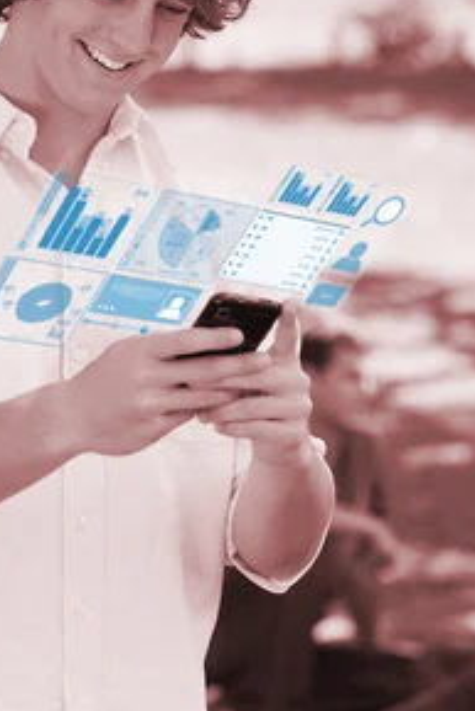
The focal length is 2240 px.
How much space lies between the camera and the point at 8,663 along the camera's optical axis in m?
2.08

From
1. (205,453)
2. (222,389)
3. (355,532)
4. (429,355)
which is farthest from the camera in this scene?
(429,355)

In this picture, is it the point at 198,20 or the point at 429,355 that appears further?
the point at 429,355

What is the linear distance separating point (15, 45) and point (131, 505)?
1.48 feet

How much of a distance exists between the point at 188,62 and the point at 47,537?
77.3 feet

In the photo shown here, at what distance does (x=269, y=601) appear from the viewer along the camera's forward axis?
5.66m

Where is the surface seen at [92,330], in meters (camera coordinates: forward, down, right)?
(1.95, -0.02, -0.13)

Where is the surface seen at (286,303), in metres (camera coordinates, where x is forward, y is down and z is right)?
(1.90, -0.04, 0.04)

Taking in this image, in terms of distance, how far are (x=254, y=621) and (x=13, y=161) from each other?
3.62 meters

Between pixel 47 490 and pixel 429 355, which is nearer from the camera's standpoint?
pixel 47 490

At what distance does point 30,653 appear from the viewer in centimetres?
209

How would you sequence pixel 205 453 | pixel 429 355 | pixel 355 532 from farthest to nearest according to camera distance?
pixel 429 355 → pixel 355 532 → pixel 205 453

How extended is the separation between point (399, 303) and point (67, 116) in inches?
390

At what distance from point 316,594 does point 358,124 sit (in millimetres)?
14117

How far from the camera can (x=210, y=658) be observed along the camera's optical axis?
569 centimetres

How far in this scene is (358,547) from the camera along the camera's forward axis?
19.0 ft

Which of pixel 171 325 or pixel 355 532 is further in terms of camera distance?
pixel 355 532

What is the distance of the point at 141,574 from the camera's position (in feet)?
6.97

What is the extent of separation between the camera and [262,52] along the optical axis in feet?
88.1

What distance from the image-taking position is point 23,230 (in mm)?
1999

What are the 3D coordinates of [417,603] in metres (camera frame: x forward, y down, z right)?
(7.03, 0.78, 0.56)

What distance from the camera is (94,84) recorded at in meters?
2.07

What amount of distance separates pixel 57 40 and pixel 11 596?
0.52m
